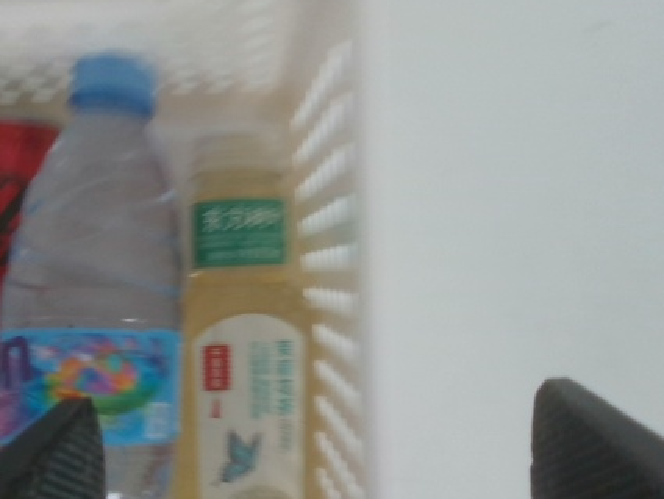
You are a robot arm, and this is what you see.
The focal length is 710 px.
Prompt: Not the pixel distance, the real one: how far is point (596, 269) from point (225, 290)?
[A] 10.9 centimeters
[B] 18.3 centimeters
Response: [B]

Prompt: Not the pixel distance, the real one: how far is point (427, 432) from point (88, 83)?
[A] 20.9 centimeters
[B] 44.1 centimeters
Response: [A]

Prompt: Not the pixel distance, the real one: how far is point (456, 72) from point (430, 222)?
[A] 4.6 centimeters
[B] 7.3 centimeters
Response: [B]

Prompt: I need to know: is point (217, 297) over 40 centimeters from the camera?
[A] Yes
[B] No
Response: [B]

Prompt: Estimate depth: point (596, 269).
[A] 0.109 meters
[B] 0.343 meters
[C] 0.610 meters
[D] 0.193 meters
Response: [B]

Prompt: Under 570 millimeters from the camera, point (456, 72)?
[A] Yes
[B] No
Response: [A]

